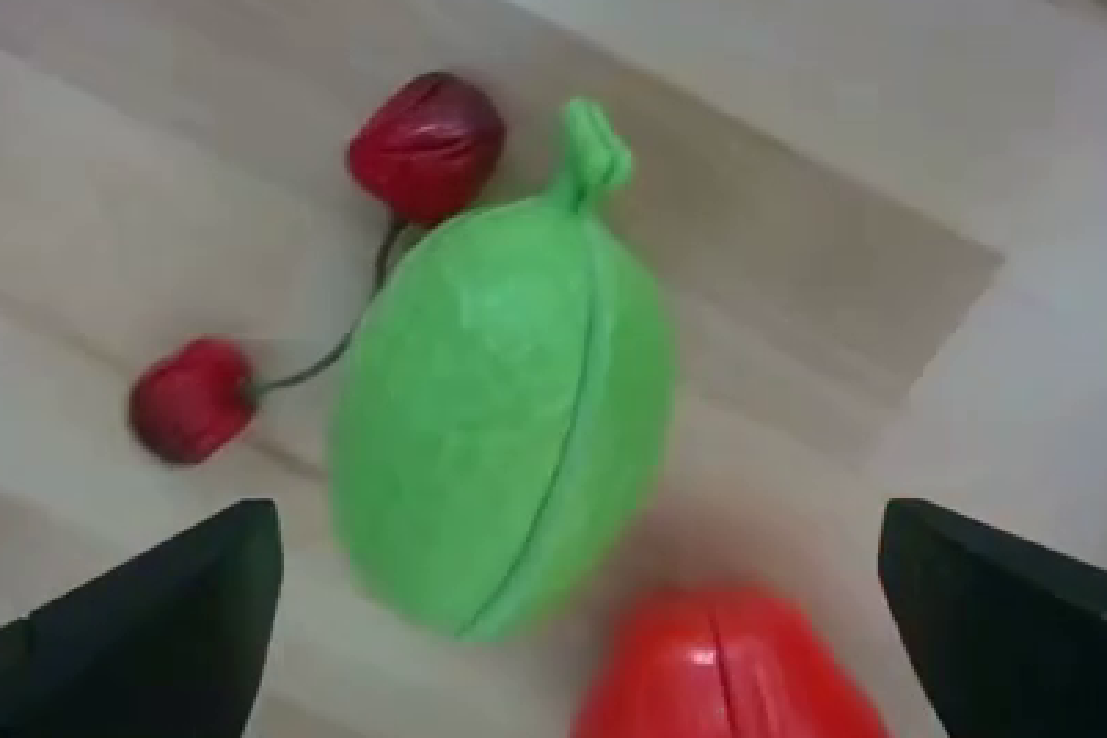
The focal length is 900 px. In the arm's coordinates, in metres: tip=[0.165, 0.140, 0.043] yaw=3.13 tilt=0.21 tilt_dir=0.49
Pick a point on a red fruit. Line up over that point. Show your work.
Red fruit: at (736, 733)
Spot straight below the gripper: (619, 487)
Error right in the image ≈ 0.020 m
Error up in the image ≈ -0.046 m
Image right, in the arm's axes = (cos(yaw), sin(yaw)) = (cos(3.13), sin(3.13)) = (-1.000, 0.012)
Image up, in the arm's axes = (-sin(yaw), cos(yaw)) = (-0.012, -1.000)
Move = error right · image right + error up · image up = 0.020 · (-1.000, 0.012) + (-0.046) · (-0.012, -1.000) = (-0.019, 0.046) m
New position = tip + move = (0.165, 0.140) + (-0.019, 0.046) = (0.146, 0.186) m
Distance to move = √((-0.019)² + 0.046²) = 0.050 m
Lined up before moving (within 0.02 m)? 0.050 ≥ 0.02, so no
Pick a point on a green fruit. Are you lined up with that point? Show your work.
Green fruit: at (502, 417)
Spot straight below the gripper: (619, 487)
Error right in the image ≈ -0.015 m
Error up in the image ≈ 0.011 m
Image right, in the arm's axes = (cos(yaw), sin(yaw)) = (cos(3.13), sin(3.13)) = (-1.000, 0.012)
Image up, in the arm's axes = (-sin(yaw), cos(yaw)) = (-0.012, -1.000)
Move = error right · image right + error up · image up = -0.015 · (-1.000, 0.012) + 0.011 · (-0.012, -1.000) = (0.015, -0.011) m
New position = tip + move = (0.165, 0.140) + (0.015, -0.011) = (0.180, 0.129) m
Distance to move = √(0.015² + (-0.011)²) = 0.019 m
Lined up (within 0.02 m)? 0.019 < 0.02, so yes
